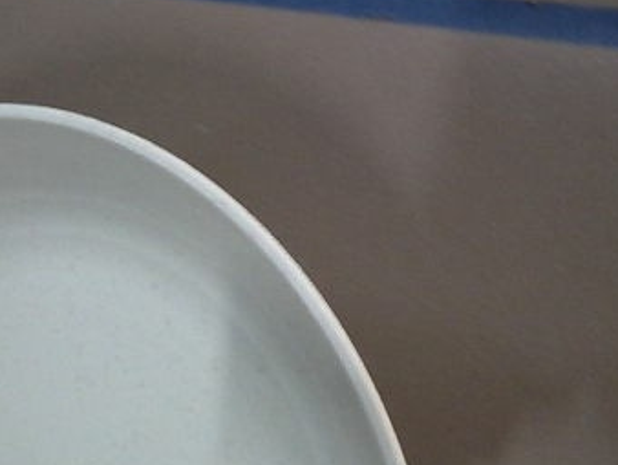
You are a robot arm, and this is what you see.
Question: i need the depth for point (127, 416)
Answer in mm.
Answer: 208 mm

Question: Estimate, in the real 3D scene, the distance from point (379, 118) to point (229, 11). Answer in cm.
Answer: 5 cm

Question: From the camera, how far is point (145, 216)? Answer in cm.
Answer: 20 cm

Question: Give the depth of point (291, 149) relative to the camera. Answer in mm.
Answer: 228 mm

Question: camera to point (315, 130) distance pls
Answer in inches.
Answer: 9 in

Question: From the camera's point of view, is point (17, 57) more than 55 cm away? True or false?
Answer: false

